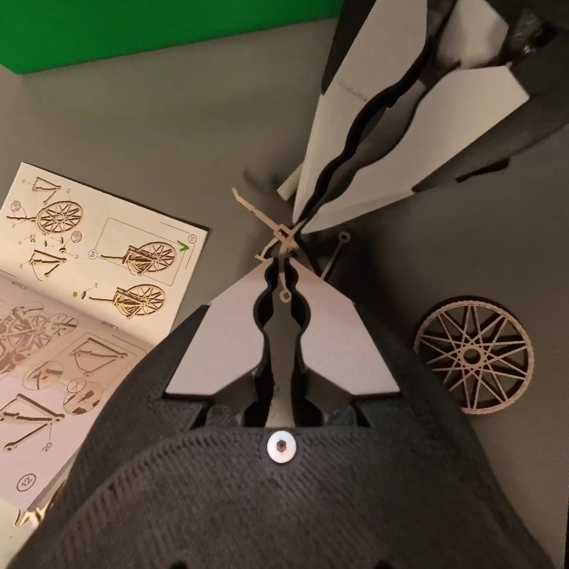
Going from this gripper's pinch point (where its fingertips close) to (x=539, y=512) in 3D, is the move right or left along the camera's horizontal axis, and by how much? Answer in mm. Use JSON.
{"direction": "right", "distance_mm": 146}

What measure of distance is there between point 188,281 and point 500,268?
202 millimetres

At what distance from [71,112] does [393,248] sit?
26.1 cm

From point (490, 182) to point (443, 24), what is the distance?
0.100 meters

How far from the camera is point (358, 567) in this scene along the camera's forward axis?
0.120 feet

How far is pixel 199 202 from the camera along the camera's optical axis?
0.170m

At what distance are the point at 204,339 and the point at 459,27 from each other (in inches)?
5.56

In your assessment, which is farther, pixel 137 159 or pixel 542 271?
pixel 137 159

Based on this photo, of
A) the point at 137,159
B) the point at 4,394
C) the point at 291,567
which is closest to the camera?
the point at 291,567

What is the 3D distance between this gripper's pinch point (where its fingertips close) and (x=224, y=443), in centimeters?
11.3

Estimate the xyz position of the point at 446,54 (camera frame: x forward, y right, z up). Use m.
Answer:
(0.090, 0.061, 0.087)

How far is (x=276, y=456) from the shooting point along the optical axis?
0.163ft

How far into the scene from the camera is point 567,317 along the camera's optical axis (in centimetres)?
14.1

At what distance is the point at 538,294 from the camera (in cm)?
14.3

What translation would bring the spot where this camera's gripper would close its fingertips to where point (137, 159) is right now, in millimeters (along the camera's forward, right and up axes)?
(25, -109, 78)

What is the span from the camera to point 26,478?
0.365 ft

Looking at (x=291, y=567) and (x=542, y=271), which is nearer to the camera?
(x=291, y=567)

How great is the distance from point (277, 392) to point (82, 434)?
0.107 m

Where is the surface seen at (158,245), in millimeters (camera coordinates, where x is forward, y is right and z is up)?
(171, -91, 28)

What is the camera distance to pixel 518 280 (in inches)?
5.71

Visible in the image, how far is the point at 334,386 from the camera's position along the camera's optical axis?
0.066m

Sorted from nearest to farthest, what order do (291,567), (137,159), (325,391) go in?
(291,567) → (325,391) → (137,159)

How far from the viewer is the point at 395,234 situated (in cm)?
15.5

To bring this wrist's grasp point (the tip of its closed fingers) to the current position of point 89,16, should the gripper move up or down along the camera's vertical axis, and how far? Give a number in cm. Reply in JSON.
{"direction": "up", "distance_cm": 15.7}

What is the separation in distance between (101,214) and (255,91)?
143mm

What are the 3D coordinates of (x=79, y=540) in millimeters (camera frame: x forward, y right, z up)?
(39, -33, -42)

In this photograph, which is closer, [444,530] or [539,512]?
[444,530]
